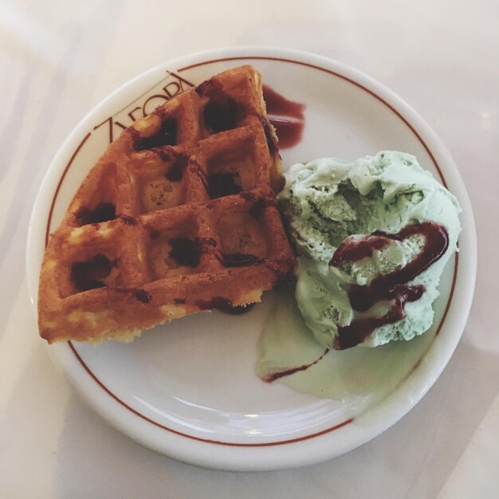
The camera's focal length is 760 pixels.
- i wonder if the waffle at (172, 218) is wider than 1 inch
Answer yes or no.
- Yes.
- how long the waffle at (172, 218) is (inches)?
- Around 5.0 inches long.
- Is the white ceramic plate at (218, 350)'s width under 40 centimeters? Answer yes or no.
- Yes.
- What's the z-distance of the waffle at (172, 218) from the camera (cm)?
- 30.1 centimeters from the camera.
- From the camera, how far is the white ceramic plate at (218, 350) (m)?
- Approximately 0.312 meters.
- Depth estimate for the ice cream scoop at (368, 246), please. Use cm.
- It's roughly 28.2 centimeters from the lens.
